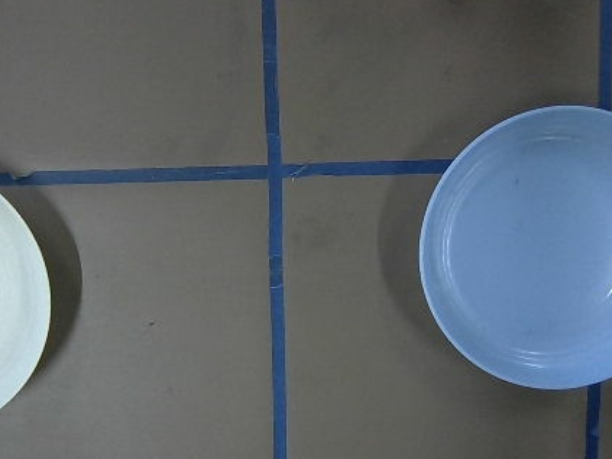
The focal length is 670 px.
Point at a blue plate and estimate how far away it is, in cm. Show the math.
Location: (562, 241)
Endpoints: (561, 106), (561, 387)
Size in pixels = 387 - 106 = 281 px
Actual size: about 19.9 cm
Depth = focal length * actual size / size in pixels = 670 * 19.9 / 281 = 47.4 cm
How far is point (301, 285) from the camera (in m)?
0.500
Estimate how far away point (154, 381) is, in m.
0.508
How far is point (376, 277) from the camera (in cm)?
49.9
